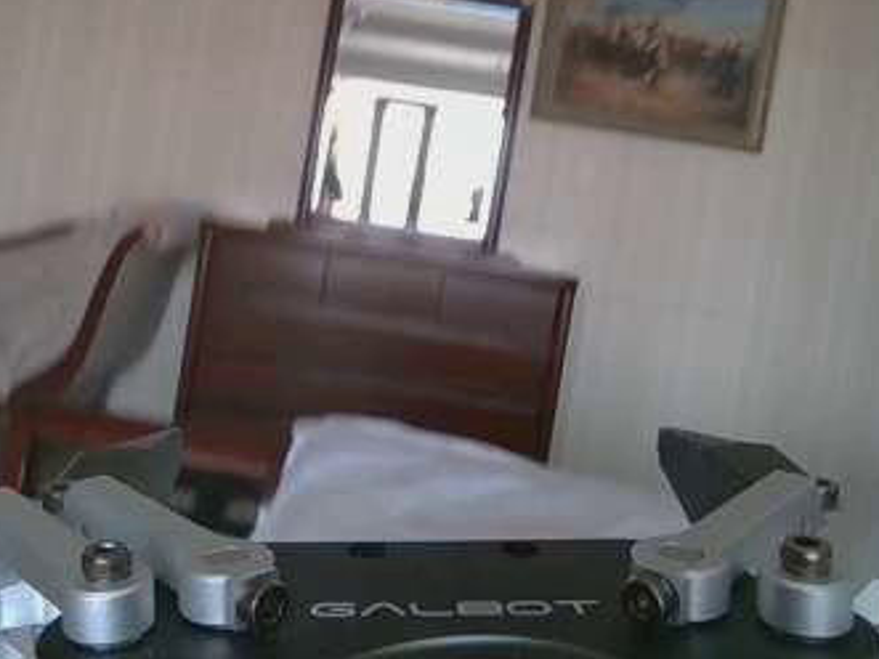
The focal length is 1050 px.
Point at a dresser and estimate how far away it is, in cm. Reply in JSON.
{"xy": [312, 322], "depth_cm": 314.6}
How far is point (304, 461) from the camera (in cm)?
153.2
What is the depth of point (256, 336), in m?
3.156
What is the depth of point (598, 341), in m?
3.560
